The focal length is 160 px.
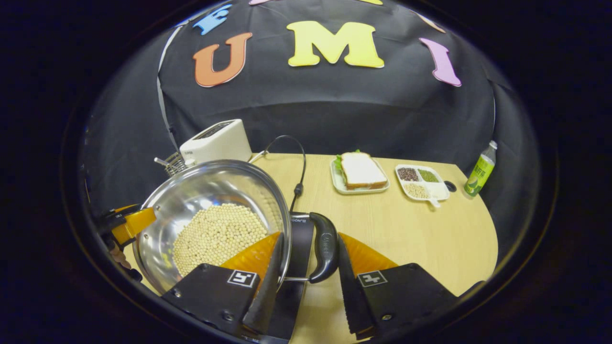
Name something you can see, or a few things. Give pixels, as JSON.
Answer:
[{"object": "wire basket", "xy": [173, 164]}]

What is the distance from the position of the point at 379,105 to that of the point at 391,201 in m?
0.418

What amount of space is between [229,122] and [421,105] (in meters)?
0.738

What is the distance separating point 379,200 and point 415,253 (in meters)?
0.171

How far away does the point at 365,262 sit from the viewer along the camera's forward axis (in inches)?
3.30

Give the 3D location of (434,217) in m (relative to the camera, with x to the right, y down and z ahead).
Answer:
(0.305, 0.113, 0.261)

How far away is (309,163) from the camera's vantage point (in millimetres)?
489

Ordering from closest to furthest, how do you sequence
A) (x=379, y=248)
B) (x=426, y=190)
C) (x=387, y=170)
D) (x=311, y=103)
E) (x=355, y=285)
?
(x=355, y=285) → (x=379, y=248) → (x=426, y=190) → (x=387, y=170) → (x=311, y=103)

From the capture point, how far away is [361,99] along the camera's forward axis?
1.611ft

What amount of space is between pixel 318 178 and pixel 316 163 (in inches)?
3.23

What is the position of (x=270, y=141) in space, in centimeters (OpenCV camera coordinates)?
(-16.2, -17.1, 64.6)

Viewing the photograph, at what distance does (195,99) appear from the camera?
0.468m

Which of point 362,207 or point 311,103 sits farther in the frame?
point 311,103

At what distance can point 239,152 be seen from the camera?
452 millimetres

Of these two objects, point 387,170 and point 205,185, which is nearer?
point 205,185

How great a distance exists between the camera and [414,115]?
0.472 meters

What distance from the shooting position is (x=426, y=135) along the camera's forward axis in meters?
0.508

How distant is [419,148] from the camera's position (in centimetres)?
55.5
